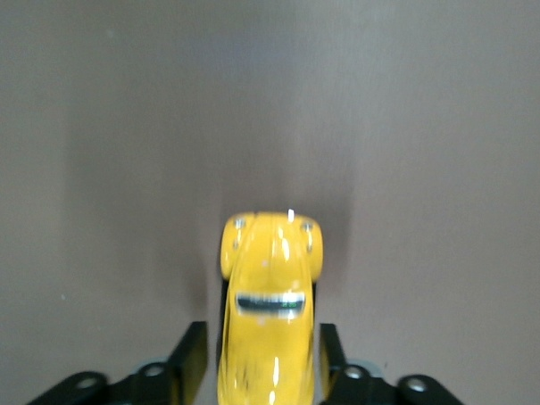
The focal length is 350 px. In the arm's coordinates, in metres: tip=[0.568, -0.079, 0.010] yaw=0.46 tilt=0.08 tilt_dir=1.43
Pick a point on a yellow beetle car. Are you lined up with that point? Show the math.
Yellow beetle car: at (270, 250)
Going straight down, the gripper lands at: (265, 341)
Offset right in the image ≈ 0.003 m
Offset up in the image ≈ 0.047 m
Image right, in the arm's axes = (cos(yaw), sin(yaw)) = (cos(0.46), sin(0.46)) = (0.896, 0.444)
Image up, in the arm's axes = (-sin(yaw), cos(yaw)) = (-0.444, 0.896)
Move = offset right × image right + offset up × image up = 0.003 × (0.896, 0.444) + 0.047 × (-0.444, 0.896) = (-0.018, 0.043) m
New position = tip + move = (0.568, -0.079) + (-0.018, 0.043) = (0.550, -0.036) m
Length of the move = √((-0.018)² + 0.043²) = 0.047 m
Lined up (within 0.02 m)? 0.047 ≥ 0.02, so no
